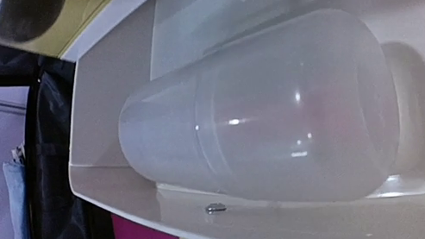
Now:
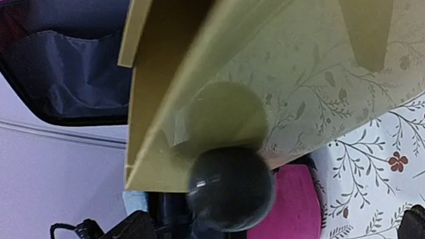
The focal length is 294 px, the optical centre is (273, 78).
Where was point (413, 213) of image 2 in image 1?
on the gripper
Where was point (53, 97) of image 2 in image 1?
out of view
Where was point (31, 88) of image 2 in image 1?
out of view
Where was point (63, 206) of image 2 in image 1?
out of view
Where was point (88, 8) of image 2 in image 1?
out of view
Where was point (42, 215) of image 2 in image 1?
out of view
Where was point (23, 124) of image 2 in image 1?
out of view
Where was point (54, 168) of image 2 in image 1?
out of view
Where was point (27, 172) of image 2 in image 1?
out of view
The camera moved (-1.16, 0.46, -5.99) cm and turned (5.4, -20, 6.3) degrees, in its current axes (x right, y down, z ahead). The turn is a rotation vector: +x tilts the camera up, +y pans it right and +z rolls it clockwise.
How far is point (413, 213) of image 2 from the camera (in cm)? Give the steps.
Same point in image 1: it moves with the camera, so can't triangulate
Estimated depth ≈ 8.7 cm
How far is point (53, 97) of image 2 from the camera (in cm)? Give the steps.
Same point in image 1: out of view, so can't triangulate
Estimated depth ≈ 63.0 cm
